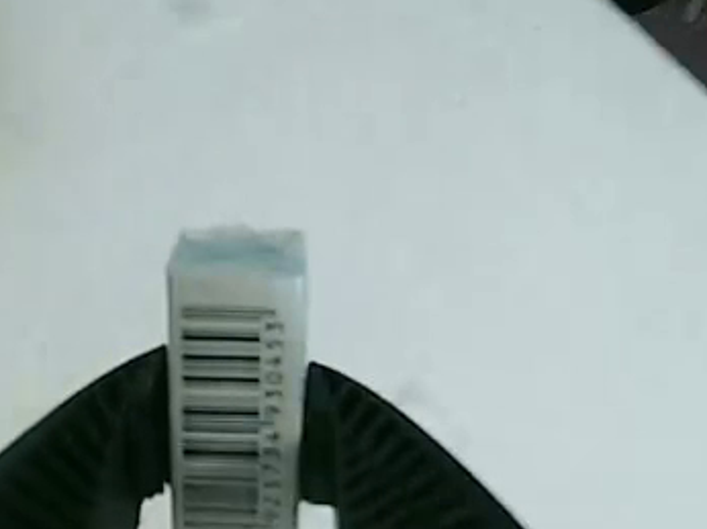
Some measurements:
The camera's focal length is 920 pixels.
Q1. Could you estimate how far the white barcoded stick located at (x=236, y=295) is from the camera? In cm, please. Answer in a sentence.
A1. It's 11.6 centimeters away.

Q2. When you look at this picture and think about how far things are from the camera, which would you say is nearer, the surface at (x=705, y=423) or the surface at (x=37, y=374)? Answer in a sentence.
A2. It looks like the surface at (x=37, y=374) is nearer.

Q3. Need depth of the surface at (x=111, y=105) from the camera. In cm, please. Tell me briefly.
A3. 26.4 centimeters or so.

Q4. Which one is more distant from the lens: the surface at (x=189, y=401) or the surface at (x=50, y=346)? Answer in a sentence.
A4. The more distant is the surface at (x=50, y=346).

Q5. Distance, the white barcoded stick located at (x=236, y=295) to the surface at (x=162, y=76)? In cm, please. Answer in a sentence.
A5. My estimate is 17.1 centimeters.

